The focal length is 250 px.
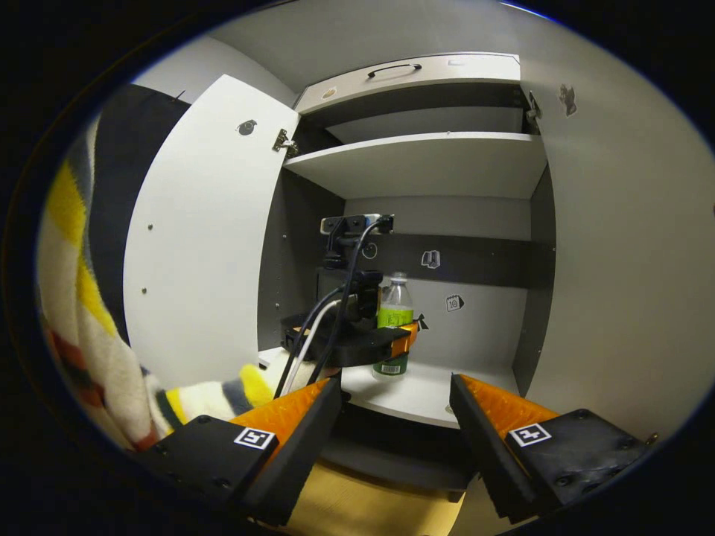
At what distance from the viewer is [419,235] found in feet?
1.703

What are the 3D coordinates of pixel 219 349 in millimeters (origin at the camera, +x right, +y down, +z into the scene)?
(-251, 158, 348)

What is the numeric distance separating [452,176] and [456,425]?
0.475 m

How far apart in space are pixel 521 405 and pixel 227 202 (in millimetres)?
456

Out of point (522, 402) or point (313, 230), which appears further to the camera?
point (313, 230)

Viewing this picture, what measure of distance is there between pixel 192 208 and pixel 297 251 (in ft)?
0.862

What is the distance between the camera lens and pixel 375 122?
47.3cm

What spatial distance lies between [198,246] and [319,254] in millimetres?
310

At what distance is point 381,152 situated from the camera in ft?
1.207

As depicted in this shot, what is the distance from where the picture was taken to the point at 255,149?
37.4 centimetres

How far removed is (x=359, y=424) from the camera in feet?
1.537

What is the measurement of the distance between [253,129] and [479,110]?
45.3 cm

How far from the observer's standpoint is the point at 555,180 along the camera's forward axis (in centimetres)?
18.1

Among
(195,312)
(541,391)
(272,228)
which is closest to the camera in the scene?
(541,391)

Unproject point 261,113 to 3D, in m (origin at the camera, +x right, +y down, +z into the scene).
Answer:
(-0.210, -0.351, 0.354)

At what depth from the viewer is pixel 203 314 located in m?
0.327

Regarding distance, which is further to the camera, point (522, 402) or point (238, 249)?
point (238, 249)

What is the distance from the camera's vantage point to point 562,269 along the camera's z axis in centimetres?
17.4

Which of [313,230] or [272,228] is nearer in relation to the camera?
[272,228]

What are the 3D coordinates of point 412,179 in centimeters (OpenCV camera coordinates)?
(11.0, -21.1, 45.4)

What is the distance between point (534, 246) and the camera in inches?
13.98

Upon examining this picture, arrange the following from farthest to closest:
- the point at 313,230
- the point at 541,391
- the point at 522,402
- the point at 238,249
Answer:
the point at 313,230 > the point at 238,249 > the point at 541,391 > the point at 522,402

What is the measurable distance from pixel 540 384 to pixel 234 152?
58.6cm
